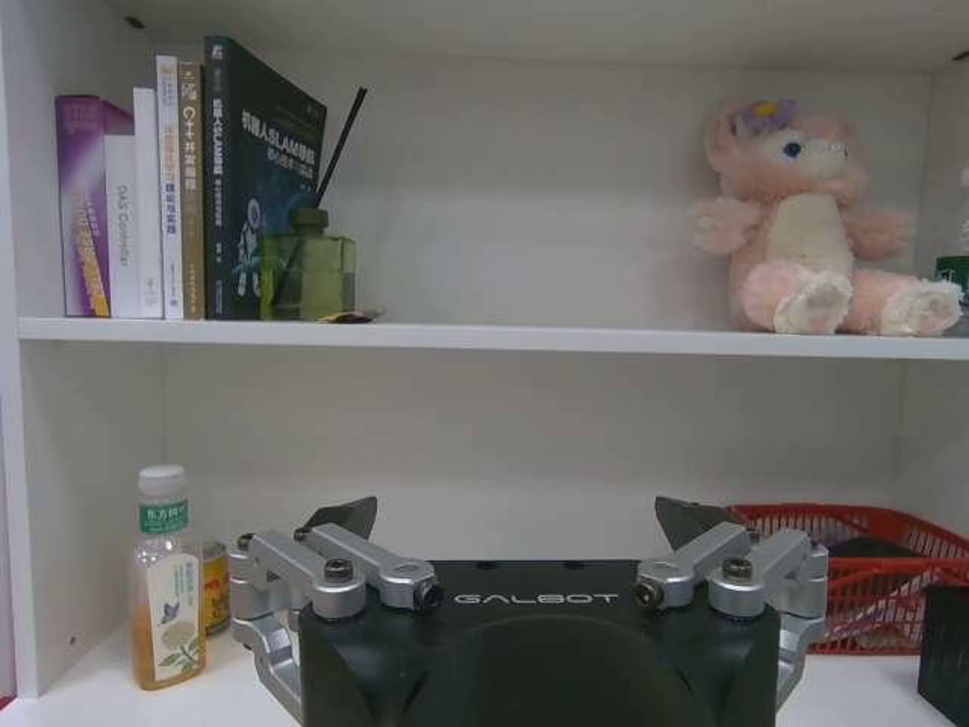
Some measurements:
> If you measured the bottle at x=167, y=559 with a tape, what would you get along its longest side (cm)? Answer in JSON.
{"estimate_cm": 20.7}
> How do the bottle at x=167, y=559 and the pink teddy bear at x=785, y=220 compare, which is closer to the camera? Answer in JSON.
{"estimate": "bottle"}
